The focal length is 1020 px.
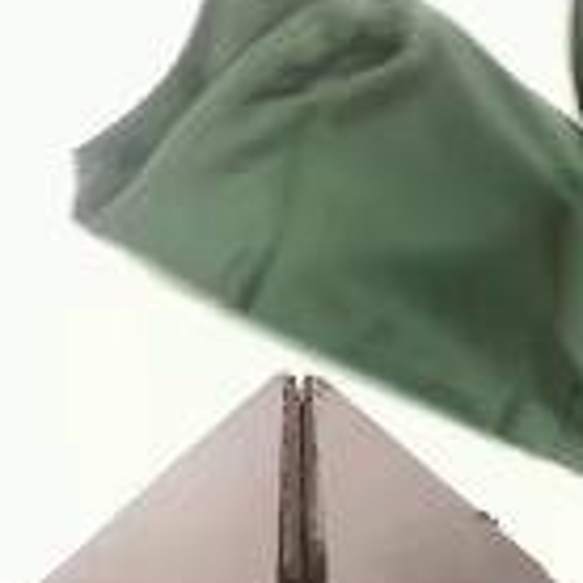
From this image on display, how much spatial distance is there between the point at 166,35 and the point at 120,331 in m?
0.121

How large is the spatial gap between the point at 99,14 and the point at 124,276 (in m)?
0.104

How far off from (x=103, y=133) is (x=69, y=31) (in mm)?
41

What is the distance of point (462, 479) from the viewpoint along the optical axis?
47.1 centimetres

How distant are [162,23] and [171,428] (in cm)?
16.4

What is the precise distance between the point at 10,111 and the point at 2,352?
0.298 feet

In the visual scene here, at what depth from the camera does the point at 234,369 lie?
42.5 centimetres

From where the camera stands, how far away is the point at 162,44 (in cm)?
41.0

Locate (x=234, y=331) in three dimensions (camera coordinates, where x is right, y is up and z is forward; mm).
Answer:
(-24, -17, 425)

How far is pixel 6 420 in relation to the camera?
1.262ft

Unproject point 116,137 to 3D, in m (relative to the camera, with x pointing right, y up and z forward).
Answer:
(-0.069, 0.061, 0.401)

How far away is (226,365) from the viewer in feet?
1.388

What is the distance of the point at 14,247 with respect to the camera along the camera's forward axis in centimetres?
38.5

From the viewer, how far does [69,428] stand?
395mm

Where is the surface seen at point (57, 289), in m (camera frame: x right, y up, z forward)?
(-0.090, 0.001, 0.393)

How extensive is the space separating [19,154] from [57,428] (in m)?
0.106

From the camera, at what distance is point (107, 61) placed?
0.400m

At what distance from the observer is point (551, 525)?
497 millimetres
